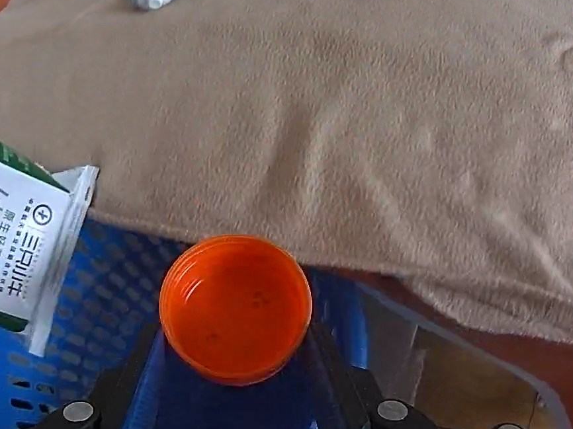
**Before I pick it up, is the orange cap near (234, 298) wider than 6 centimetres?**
No

